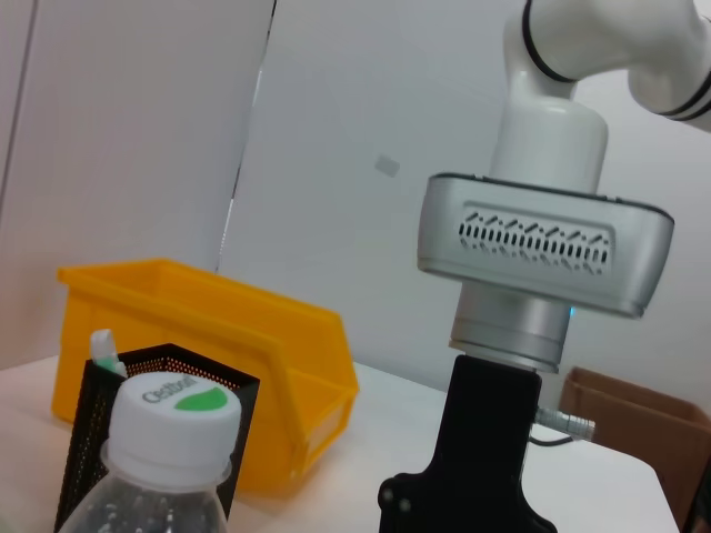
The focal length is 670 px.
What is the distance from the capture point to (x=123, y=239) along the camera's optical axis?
729 mm

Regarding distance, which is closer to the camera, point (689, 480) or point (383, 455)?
point (383, 455)

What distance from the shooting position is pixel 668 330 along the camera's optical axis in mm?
2669

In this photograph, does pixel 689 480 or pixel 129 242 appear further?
pixel 689 480

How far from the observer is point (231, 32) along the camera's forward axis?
0.829 m

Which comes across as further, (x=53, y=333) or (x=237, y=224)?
(x=237, y=224)

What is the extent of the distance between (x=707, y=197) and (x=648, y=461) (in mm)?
1009

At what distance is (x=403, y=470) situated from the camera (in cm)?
59.9

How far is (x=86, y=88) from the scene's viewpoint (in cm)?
61.6

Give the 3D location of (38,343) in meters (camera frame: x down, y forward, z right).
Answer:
(0.070, 0.642, -0.291)

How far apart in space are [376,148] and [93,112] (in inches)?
14.90

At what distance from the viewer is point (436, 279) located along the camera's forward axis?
0.894 m

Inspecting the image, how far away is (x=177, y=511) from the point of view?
166 mm

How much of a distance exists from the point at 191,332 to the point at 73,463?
12.7 cm

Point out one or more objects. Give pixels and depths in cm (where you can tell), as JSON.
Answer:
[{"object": "brown cardboard box", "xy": [634, 428], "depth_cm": 240.6}, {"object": "pen holder", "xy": [248, 411]}, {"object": "yellow bin", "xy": [223, 323], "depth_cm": 47.1}]

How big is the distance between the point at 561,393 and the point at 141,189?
2376mm

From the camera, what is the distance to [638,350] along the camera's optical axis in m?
2.702

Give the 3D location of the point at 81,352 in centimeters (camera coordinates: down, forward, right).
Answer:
(6.2, 50.8, -19.8)
